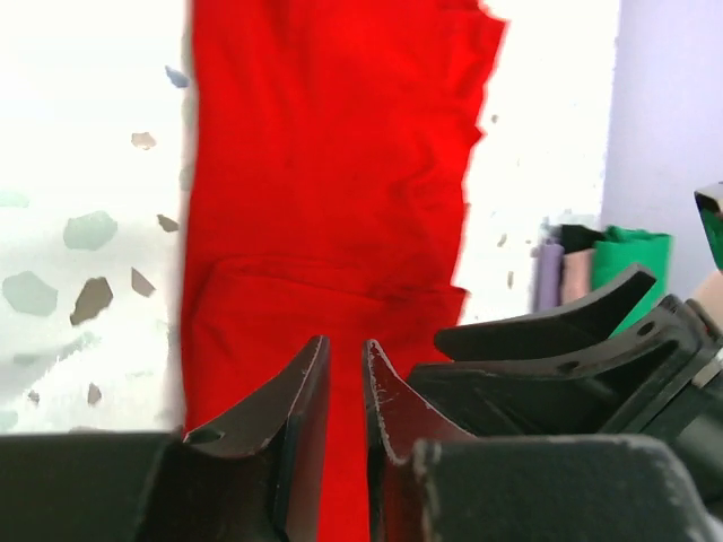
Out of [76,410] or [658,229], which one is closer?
[76,410]

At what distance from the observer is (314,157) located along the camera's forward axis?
9.38 inches

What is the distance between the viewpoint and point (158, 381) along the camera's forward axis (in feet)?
0.644

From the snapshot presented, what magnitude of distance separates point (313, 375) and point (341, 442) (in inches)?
7.47

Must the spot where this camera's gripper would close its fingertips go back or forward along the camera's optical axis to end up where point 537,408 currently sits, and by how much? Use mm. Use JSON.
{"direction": "forward", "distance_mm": 42}

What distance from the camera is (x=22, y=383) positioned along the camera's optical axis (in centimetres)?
15.9

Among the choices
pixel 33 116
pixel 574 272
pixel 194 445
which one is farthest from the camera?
pixel 574 272

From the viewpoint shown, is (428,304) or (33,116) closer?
(33,116)

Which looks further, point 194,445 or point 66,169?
point 66,169

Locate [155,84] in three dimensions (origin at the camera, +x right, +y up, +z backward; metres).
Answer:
(-0.089, 0.080, -0.182)

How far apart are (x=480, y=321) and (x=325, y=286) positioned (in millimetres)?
207

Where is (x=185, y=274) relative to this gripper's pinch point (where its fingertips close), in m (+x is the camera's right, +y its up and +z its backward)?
(-0.075, 0.024, -0.051)

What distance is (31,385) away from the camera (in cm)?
16.2

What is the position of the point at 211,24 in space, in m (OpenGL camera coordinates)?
(-0.070, 0.111, -0.194)

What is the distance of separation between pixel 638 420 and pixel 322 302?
16.0cm

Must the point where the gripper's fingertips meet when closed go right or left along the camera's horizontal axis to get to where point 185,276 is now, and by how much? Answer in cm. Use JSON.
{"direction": "left", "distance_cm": 7.5}

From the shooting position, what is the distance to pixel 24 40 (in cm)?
15.0

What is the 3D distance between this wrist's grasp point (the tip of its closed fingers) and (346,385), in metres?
0.135

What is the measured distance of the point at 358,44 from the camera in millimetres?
249

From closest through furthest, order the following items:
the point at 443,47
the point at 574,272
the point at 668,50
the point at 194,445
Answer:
1. the point at 194,445
2. the point at 443,47
3. the point at 574,272
4. the point at 668,50

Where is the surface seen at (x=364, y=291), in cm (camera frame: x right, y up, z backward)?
(-0.3, -1.1, -27.7)

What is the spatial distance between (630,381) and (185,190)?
0.202 meters

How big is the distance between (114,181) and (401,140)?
0.564ft

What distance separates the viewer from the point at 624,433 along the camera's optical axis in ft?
0.551

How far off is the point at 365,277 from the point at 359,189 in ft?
0.179

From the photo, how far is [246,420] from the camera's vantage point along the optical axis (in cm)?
8.0

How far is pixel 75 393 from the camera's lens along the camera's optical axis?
172mm
